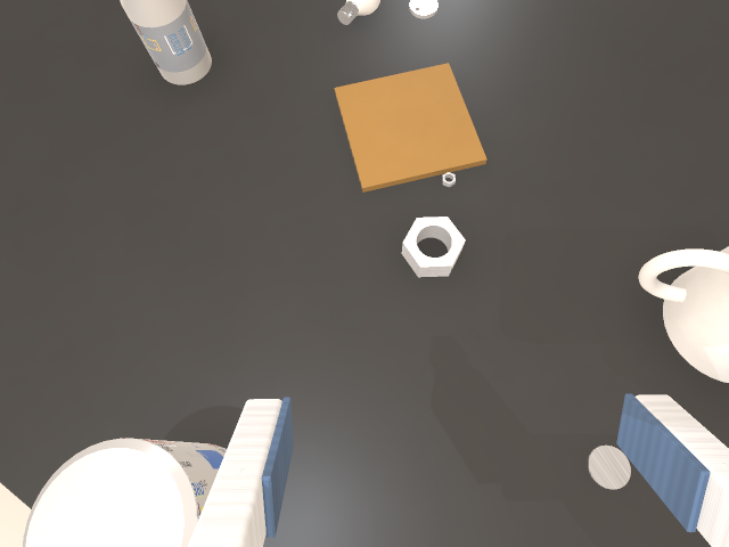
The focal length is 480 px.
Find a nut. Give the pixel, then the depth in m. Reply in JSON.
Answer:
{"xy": [440, 233], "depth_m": 0.353}

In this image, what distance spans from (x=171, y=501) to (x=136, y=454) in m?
0.026

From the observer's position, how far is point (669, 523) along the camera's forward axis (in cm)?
29.2

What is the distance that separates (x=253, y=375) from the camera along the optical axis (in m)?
0.331

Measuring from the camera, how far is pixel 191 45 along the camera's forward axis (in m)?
0.395

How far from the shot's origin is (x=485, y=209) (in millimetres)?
371

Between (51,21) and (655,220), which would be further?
(51,21)

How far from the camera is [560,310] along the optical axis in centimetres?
34.1

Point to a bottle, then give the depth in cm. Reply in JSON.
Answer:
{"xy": [171, 38], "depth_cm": 37.8}

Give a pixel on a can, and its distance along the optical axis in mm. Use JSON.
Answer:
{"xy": [125, 495], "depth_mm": 205}

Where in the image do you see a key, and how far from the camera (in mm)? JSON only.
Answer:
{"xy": [423, 8], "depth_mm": 441}

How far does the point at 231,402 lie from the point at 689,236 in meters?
0.352

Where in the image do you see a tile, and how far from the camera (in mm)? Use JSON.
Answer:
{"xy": [408, 127], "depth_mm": 392}

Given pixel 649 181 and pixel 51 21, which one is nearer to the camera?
pixel 649 181

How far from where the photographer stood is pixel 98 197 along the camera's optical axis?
385 millimetres

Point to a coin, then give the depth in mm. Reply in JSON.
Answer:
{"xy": [608, 467], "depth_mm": 302}

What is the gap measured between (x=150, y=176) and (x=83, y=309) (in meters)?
0.117

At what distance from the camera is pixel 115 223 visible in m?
0.376

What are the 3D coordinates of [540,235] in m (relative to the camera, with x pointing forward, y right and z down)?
(0.362, 0.132, -0.029)

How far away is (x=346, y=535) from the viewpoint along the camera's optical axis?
0.295m

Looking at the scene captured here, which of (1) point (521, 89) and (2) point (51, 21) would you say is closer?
(1) point (521, 89)

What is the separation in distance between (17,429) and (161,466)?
0.186m

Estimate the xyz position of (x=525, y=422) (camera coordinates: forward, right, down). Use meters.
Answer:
(0.315, 0.105, 0.097)
